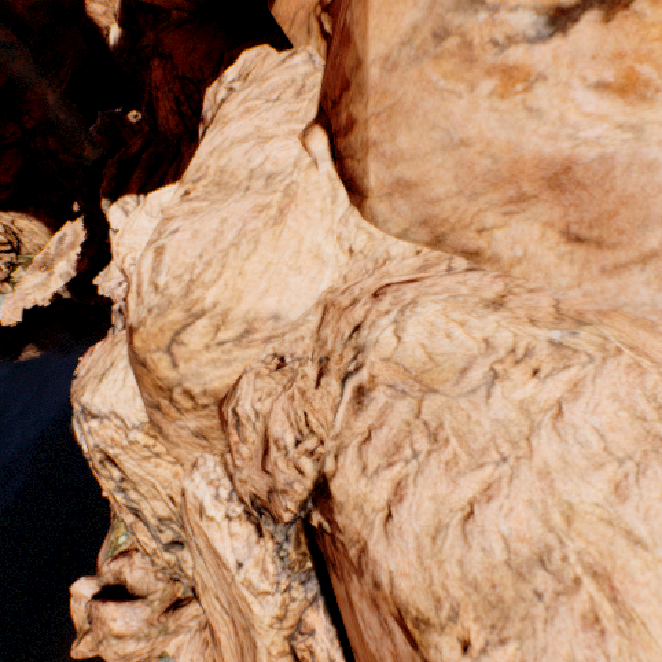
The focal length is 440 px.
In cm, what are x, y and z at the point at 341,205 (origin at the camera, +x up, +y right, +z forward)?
(176, 13, 632)

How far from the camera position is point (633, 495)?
2.95 meters

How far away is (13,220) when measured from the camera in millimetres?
32837

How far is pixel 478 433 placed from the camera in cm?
352

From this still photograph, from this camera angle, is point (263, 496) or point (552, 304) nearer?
point (552, 304)

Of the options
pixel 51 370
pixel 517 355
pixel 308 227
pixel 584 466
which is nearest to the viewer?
pixel 584 466

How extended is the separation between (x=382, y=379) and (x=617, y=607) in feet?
7.41

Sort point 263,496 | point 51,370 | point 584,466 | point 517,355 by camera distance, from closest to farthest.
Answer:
point 584,466, point 517,355, point 263,496, point 51,370

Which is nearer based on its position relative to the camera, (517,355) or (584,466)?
(584,466)

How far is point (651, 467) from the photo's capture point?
302 cm

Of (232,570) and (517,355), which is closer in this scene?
(517,355)

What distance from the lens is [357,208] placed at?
6127mm

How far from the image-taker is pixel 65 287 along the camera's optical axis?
89.5 ft

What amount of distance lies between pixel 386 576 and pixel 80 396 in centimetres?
718

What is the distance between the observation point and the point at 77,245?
3147 cm

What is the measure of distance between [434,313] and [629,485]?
2.03m

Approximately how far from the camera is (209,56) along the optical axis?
1585 centimetres

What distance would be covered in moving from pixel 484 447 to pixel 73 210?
4152 centimetres

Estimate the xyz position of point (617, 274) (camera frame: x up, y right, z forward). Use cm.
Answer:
(55, 281, 451)

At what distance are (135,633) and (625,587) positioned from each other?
1169 centimetres

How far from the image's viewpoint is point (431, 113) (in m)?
5.01

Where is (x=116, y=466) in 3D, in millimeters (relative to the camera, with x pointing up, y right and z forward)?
(-2646, -4196, 8241)

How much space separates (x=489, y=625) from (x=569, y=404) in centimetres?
167
